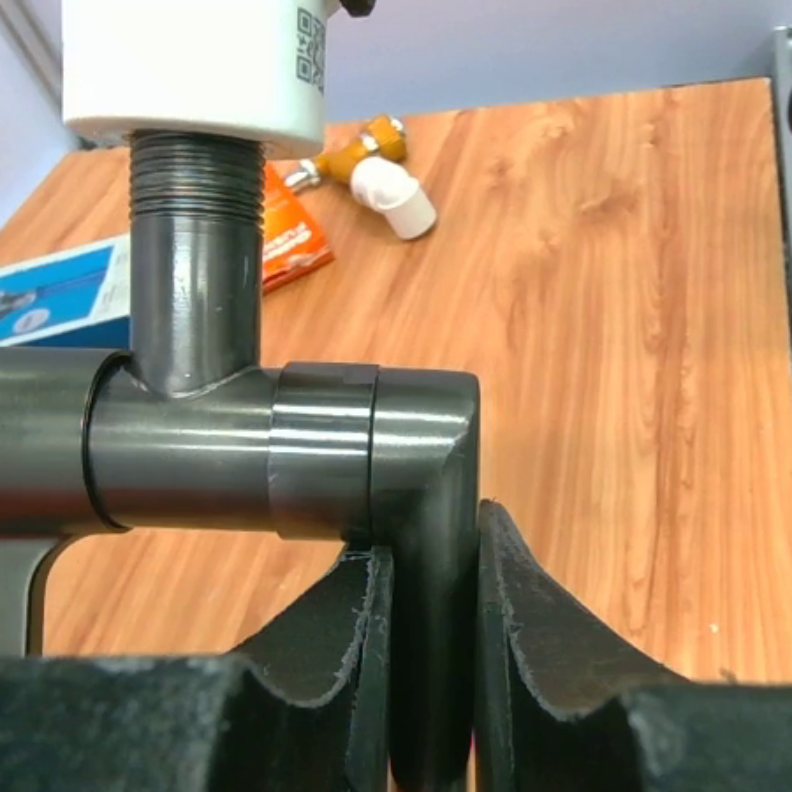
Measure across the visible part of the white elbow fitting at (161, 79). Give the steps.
Actual size ≈ 3.5 cm
Edges: (64, 79), (322, 79)
Apparent size = 322 - 64 = 258 px
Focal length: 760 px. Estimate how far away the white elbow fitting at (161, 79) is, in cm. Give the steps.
Distance from the camera = focal length × actual size / apparent size = 760 × 3.5 / 258 = 10.3 cm
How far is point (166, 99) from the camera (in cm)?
10.0
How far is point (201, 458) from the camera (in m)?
0.107
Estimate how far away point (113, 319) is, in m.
0.541
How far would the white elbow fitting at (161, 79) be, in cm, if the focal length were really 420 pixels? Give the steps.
Distance from the camera = focal length × actual size / apparent size = 420 × 3.5 / 258 = 5.7 cm
